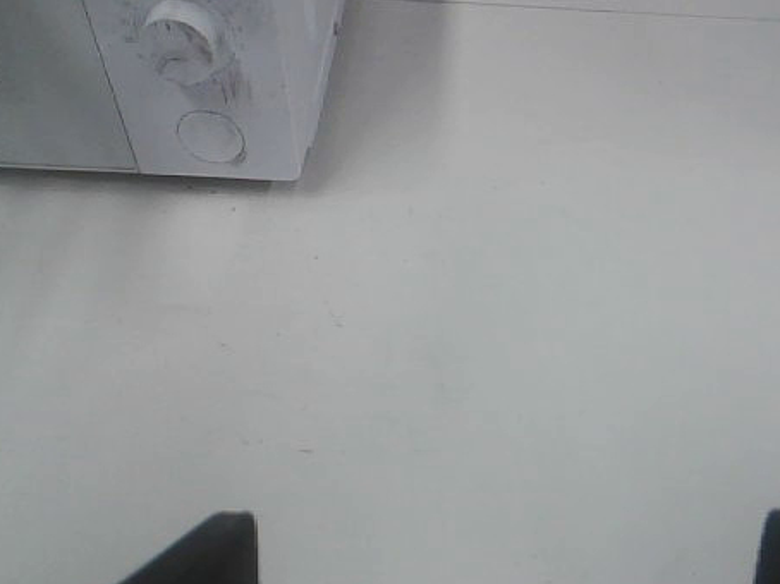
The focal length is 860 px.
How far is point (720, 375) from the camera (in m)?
0.460
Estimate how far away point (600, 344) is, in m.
0.467
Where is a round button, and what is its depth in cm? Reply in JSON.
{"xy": [210, 134], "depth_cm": 48.1}
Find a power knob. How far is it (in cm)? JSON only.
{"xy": [184, 31], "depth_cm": 41.6}
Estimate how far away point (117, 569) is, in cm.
37.0
